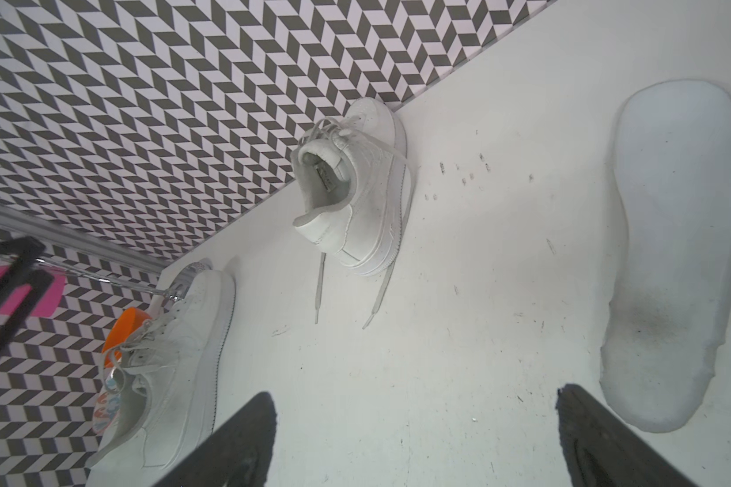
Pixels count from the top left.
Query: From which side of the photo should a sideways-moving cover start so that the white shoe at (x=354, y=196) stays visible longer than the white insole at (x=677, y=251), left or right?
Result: right
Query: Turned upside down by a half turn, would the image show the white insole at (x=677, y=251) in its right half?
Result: no
